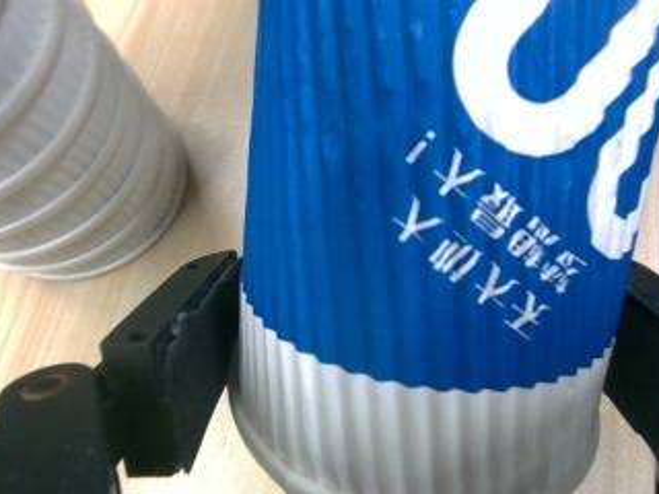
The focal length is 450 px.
Input: Identify the one closer to the camera: the point at (13, 338) or the cup at (441, 206).
1. the point at (13, 338)
2. the cup at (441, 206)
Output: 2. the cup at (441, 206)
Input: From the point at (13, 338), how far is the cup at (441, 206)?
1. 24.0 centimetres
2. 34.3 centimetres
3. 16.8 centimetres
Output: 3. 16.8 centimetres
Input: What distance is there between the point at (182, 245) and the point at (58, 110)?
1. 3.1 centimetres
2. 6.9 centimetres
Output: 2. 6.9 centimetres
Input: Need to know how much deeper the point at (246, 140) is than the point at (116, 394).
1. 6.9 centimetres
2. 11.1 centimetres
Output: 2. 11.1 centimetres
